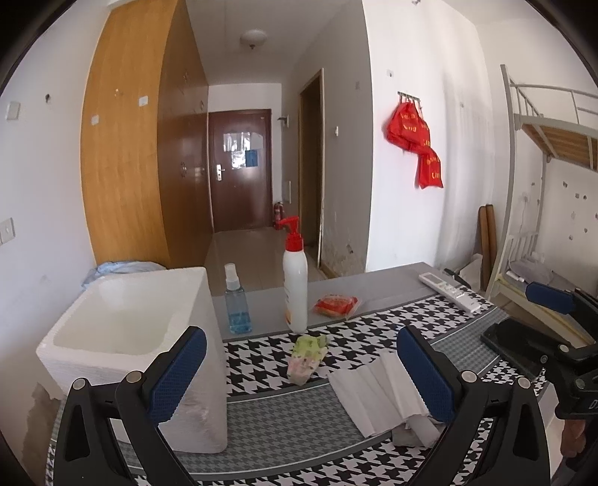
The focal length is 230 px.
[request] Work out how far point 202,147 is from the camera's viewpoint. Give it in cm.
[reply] 263.8 cm.
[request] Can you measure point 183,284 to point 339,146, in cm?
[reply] 172.1 cm.
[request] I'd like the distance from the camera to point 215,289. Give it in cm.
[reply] 198.6 cm.
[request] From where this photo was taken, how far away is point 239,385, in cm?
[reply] 28.4 cm.
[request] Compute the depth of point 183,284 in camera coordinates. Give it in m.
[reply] 0.255 m.
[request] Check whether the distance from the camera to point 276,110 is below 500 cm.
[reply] Yes.
